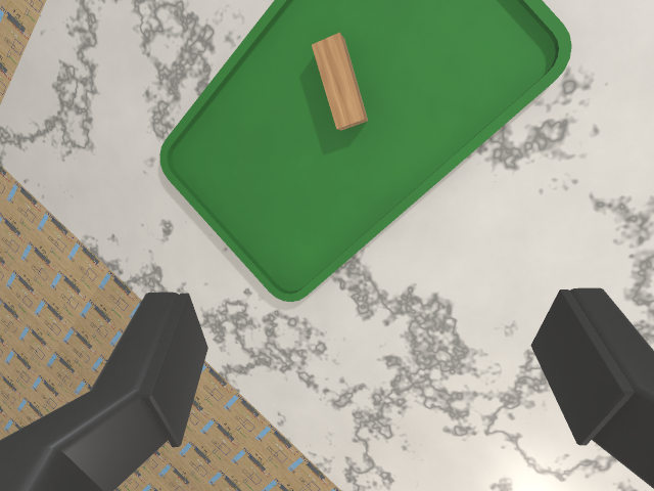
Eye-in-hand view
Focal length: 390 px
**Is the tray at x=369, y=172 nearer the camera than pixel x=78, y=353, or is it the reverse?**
tray at x=369, y=172

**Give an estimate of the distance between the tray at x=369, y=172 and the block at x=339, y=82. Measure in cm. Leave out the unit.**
8

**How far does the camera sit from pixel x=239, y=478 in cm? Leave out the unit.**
143

